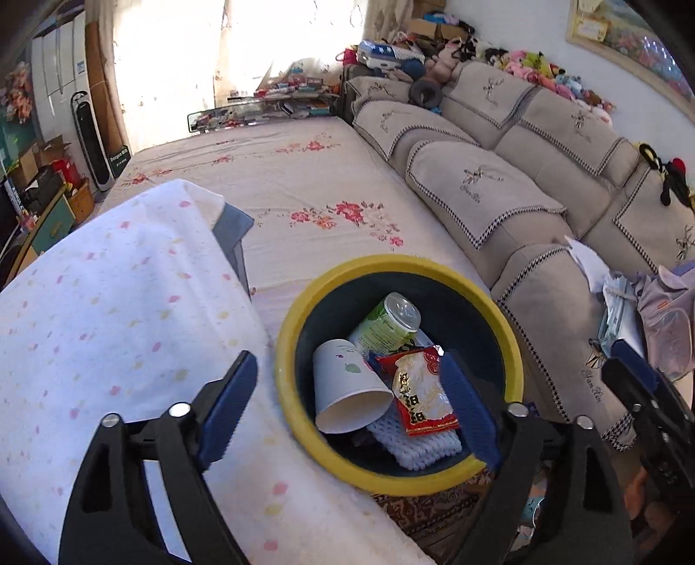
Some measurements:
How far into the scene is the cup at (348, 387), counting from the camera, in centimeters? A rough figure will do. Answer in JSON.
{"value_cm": 23}
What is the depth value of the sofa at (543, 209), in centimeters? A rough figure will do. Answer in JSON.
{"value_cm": 80}
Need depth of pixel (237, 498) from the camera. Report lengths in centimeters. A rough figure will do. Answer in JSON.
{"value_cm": 10}
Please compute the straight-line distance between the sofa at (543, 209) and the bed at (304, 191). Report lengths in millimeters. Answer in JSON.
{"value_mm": 1044}
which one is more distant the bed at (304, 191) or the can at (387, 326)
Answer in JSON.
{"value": "bed"}
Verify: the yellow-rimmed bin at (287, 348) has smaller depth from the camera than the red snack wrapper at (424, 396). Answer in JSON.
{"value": true}
